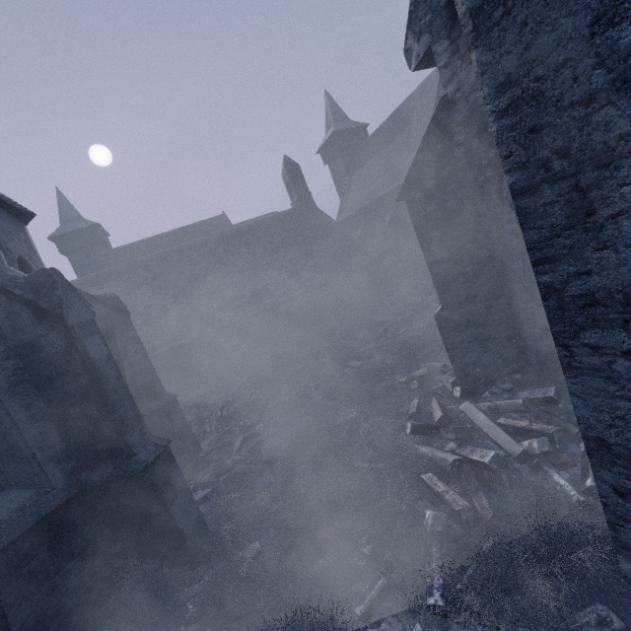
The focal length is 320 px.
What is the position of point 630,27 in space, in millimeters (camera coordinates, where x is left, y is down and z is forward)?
(-1726, -1580, 1729)

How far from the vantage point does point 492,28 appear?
90.0 inches

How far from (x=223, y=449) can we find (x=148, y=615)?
483 centimetres

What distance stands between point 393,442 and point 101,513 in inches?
201

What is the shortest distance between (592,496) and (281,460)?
5582 millimetres

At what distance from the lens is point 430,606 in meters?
3.56

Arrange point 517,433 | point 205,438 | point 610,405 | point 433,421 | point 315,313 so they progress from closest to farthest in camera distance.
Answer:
point 610,405 < point 517,433 < point 433,421 < point 205,438 < point 315,313

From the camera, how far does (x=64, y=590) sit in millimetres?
4387

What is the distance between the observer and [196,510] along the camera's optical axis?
5602mm

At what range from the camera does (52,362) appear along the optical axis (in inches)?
186

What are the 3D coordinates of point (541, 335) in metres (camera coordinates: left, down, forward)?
(-4.07, 0.36, 5.68)

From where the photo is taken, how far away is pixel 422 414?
272 inches

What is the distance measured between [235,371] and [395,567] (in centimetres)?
1529

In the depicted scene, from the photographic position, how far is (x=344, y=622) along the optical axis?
3.80 meters

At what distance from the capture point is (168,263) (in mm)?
21922

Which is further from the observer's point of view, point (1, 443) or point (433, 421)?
point (433, 421)

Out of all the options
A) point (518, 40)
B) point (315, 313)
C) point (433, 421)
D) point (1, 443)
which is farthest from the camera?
point (315, 313)

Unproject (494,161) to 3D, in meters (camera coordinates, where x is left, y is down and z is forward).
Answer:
(-2.93, -2.53, 5.16)

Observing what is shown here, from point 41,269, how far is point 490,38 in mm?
6021

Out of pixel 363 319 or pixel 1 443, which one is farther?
pixel 363 319

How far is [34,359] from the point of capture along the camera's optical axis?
473 centimetres

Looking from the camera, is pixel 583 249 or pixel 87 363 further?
pixel 87 363

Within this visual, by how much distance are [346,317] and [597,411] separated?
17.1 meters
